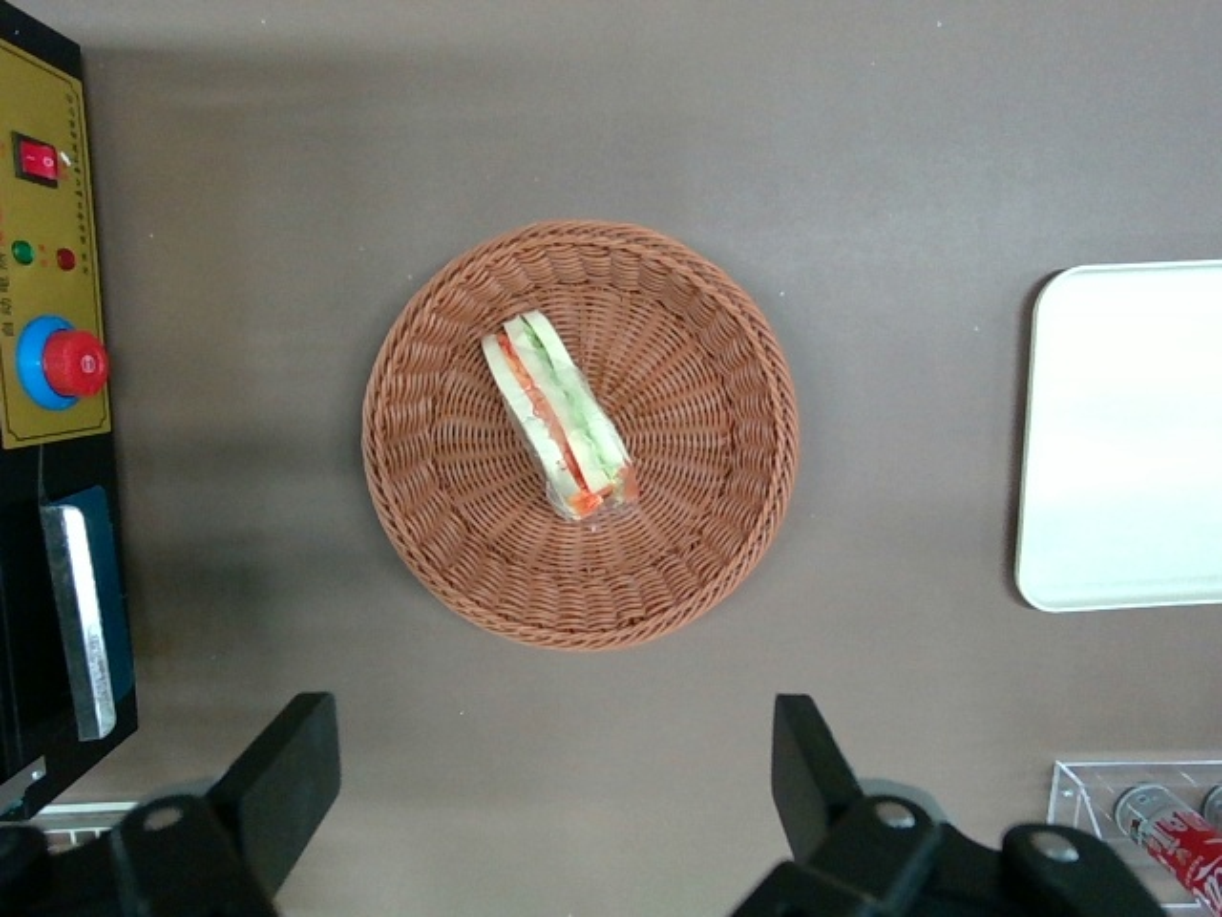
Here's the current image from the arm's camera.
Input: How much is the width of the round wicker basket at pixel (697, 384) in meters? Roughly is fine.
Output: 0.29
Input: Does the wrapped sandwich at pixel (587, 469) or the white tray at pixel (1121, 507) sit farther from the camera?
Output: white tray
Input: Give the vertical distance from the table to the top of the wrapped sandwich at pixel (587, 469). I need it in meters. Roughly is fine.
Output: 0.13
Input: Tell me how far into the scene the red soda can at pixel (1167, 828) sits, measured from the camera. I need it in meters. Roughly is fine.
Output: 0.58
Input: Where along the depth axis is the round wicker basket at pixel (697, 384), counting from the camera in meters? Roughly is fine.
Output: 0.53
